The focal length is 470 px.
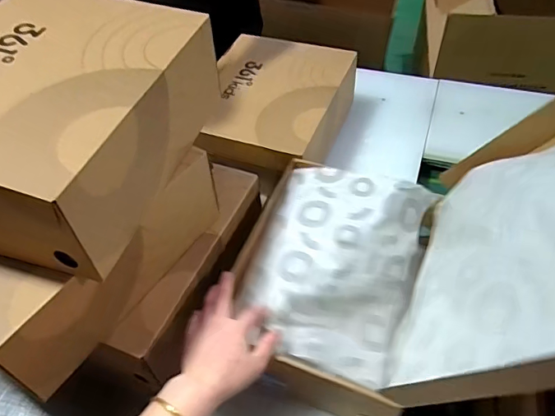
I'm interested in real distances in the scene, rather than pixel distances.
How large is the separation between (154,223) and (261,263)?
16.4 centimetres

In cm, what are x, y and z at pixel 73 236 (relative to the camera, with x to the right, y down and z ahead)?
(-17.6, 2.5, 40.5)

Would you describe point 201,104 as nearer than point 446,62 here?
Yes

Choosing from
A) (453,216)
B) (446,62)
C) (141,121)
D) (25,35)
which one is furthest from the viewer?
(446,62)

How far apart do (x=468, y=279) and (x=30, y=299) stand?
434 millimetres

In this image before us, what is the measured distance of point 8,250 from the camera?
18.23 inches

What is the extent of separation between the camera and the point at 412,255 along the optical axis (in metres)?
0.665

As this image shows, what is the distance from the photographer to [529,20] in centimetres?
149.2

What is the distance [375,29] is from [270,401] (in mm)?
1384

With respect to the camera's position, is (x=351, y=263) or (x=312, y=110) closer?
(x=351, y=263)

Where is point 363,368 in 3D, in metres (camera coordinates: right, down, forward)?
(0.108, 0.203, 0.598)

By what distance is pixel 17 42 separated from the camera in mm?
506

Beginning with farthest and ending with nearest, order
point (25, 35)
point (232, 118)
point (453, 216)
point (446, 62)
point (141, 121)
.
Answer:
point (446, 62)
point (232, 118)
point (453, 216)
point (25, 35)
point (141, 121)

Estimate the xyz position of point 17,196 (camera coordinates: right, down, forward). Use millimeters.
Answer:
(-211, -9, 379)

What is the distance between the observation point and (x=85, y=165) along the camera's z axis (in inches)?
15.67

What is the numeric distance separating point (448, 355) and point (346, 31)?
143.5 centimetres

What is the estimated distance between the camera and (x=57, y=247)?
432 millimetres

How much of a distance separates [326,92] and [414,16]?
1505 mm

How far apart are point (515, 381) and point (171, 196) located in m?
0.387

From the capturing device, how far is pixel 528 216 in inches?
17.52

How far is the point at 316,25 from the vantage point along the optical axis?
1691 millimetres

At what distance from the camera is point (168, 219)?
0.562 meters
